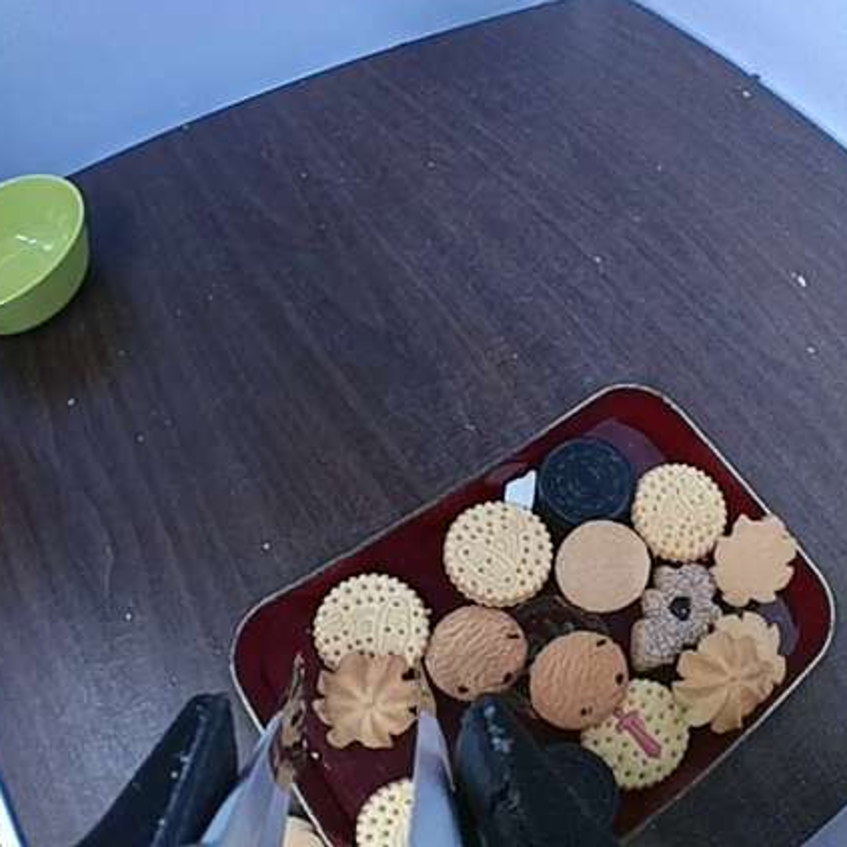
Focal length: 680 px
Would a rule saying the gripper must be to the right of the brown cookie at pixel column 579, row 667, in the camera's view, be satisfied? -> No
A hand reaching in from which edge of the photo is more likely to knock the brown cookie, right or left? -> Right
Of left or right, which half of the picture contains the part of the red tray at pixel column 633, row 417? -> Right
